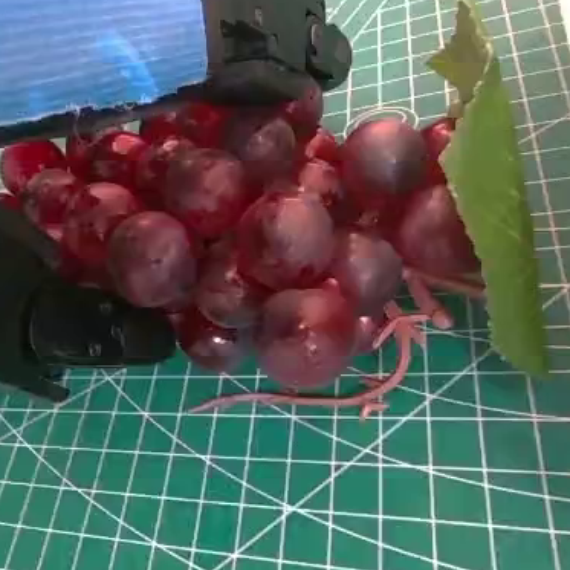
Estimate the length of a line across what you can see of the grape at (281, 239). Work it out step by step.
Real size ≈ 1.7 cm
Edge pixels: (238, 245), (335, 233)
Size in pixels = sqrt((335 - 238)^2 + (245 - 233)^2) = 98 px
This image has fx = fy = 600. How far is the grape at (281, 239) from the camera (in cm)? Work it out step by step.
Distance = focal length * real size / size in pixels = 600 * 1.7 / 98 = 10.4 cm
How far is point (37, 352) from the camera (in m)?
0.094
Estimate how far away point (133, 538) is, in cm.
13.2
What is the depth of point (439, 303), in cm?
13.3
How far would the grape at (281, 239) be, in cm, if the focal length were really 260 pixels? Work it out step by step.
Distance = focal length * real size / size in pixels = 260 * 1.7 / 98 = 4.5 cm
